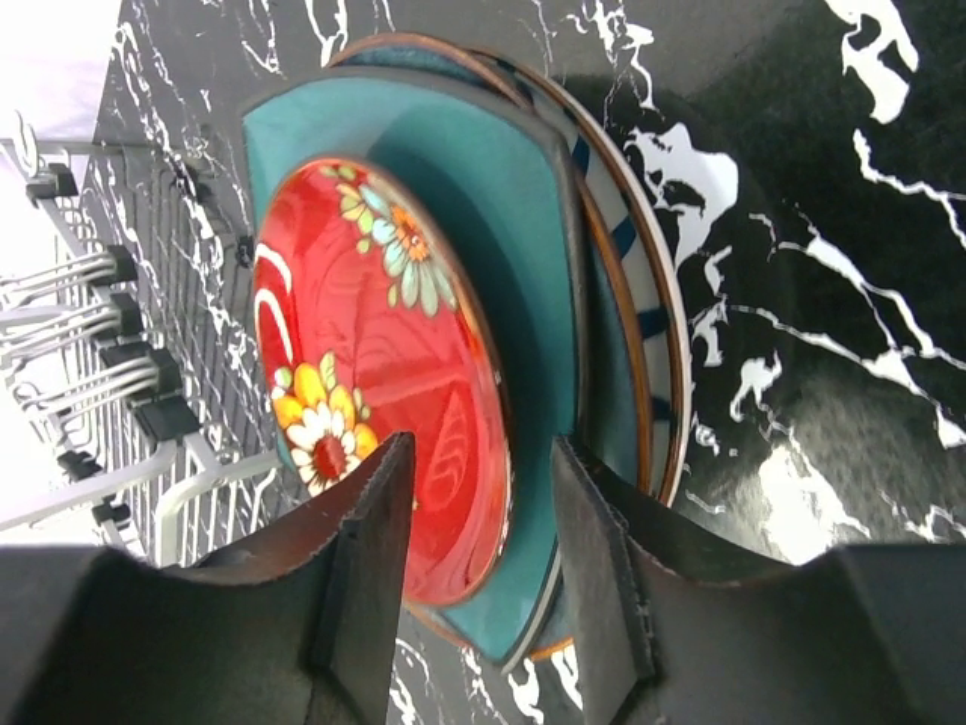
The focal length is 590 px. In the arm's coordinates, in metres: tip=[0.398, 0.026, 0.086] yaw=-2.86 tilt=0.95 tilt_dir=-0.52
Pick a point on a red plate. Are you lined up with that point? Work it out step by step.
Red plate: at (378, 346)
Where the gripper would land if lowered straight down: (499, 439)
Gap right in the picture ~ -0.071 m
Gap up in the picture ~ 0.012 m
Picture right, in the arm's axes = (cos(yaw), sin(yaw)) = (cos(-2.86), sin(-2.86)) = (-0.961, -0.278)
Picture up, in the arm's axes = (-sin(yaw), cos(yaw)) = (0.278, -0.961)
Move = gap right * picture right + gap up * picture up = -0.071 * (-0.961, -0.278) + 0.012 * (0.278, -0.961) = (0.072, 0.008) m
New position = tip + move = (0.398, 0.026) + (0.072, 0.008) = (0.470, 0.034) m
Distance to move = sqrt(0.072**2 + 0.008**2) = 0.072 m
Lined up (within 0.02 m)? 0.072 >= 0.02, so no
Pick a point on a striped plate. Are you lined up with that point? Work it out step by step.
Striped plate: at (642, 304)
Where the gripper would land if lowered straight down: (499, 439)
Gap right in the picture ~ 0.029 m
Gap up in the picture ~ 0.035 m
Picture right, in the arm's axes = (cos(yaw), sin(yaw)) = (cos(-2.86), sin(-2.86)) = (-0.961, -0.278)
Picture up, in the arm's axes = (-sin(yaw), cos(yaw)) = (0.278, -0.961)
Move = gap right * picture right + gap up * picture up = 0.029 * (-0.961, -0.278) + 0.035 * (0.278, -0.961) = (-0.018, -0.042) m
New position = tip + move = (0.398, 0.026) + (-0.018, -0.042) = (0.380, -0.016) m
Distance to move = sqrt((-0.018)**2 + (-0.042)**2) = 0.046 m
Lined up (within 0.02 m)? 0.046 >= 0.02, so no
